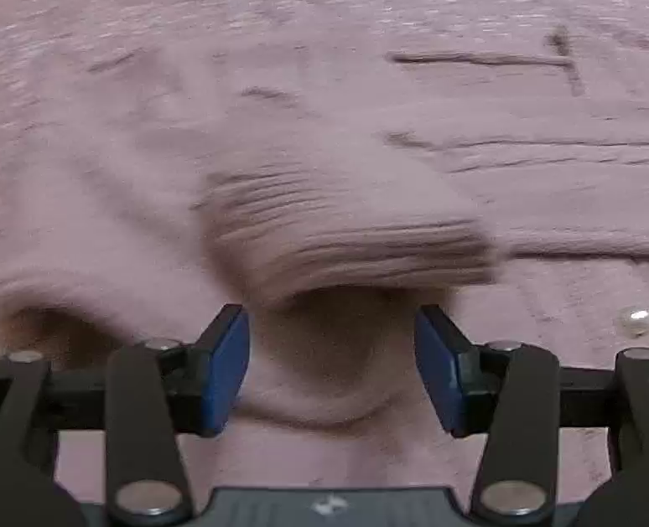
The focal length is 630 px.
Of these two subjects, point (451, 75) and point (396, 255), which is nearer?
point (396, 255)

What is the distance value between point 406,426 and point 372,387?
18mm

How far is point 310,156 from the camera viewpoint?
192 millimetres

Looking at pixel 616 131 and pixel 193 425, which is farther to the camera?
pixel 616 131

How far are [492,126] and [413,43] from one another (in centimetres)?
9.1

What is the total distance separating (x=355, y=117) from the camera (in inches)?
12.04

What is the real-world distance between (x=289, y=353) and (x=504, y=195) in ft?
0.448

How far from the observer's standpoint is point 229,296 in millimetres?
201

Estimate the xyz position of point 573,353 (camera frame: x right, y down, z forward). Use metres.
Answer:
(0.093, 0.036, 0.222)

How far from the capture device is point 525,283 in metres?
0.244

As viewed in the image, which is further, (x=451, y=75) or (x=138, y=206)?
(x=451, y=75)

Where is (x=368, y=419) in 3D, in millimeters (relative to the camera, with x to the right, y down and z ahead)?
(14, 51, 198)

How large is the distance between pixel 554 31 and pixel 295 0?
18.6cm

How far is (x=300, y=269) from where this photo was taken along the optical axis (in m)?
0.174

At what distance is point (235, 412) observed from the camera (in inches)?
7.66

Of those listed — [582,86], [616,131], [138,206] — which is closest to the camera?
[138,206]

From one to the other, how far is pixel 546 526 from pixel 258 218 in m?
0.137

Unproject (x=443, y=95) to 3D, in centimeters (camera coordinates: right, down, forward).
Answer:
(6.6, -9.3, 33.3)

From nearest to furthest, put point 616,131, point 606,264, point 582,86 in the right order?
point 606,264 → point 616,131 → point 582,86

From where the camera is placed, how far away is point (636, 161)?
0.991 ft

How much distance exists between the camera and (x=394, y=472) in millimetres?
186

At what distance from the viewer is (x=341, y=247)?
0.169 m

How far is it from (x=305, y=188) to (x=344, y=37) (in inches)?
8.35
